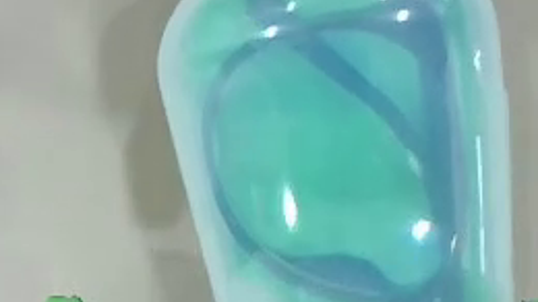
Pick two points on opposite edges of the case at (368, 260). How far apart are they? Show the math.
True size ≈ 6.8 cm
Opposite edges: (209, 280), (511, 243)
Size in the image = sqrt((511 - 209)^2 + (280 - 243)^2) = 304 px
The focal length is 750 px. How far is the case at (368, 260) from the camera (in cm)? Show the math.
Depth = focal length * true size / size in the image = 750 * 6.8 / 304 = 16.8 cm
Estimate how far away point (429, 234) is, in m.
0.156
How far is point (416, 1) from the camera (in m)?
0.141
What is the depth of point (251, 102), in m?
0.145
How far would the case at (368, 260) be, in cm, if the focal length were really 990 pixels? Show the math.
Depth = focal length * true size / size in the image = 990 * 6.8 / 304 = 22.1 cm
